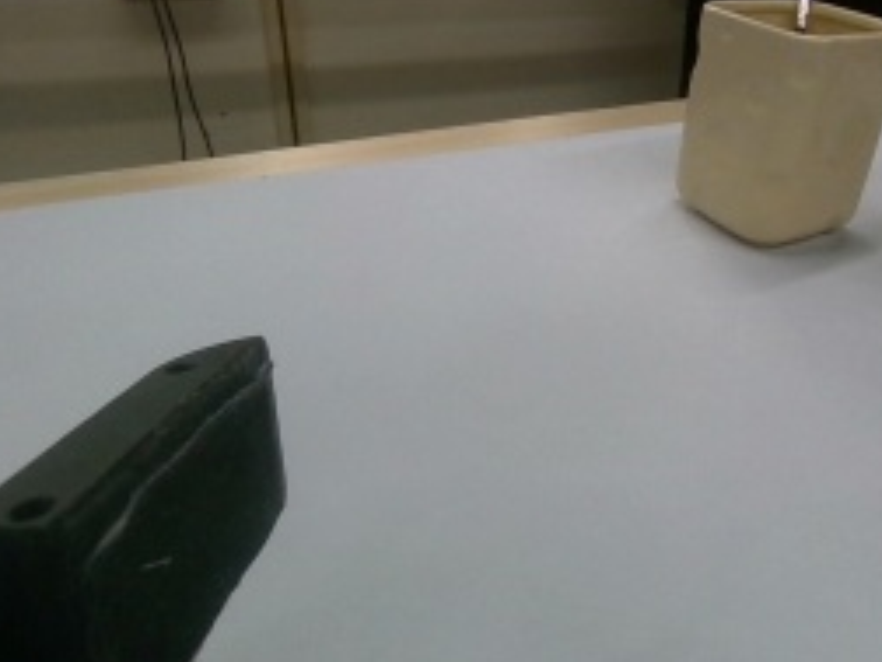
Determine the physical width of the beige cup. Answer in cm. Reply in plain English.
9.7 cm, roughly.

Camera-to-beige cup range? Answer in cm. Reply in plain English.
Approximately 35.5 cm.

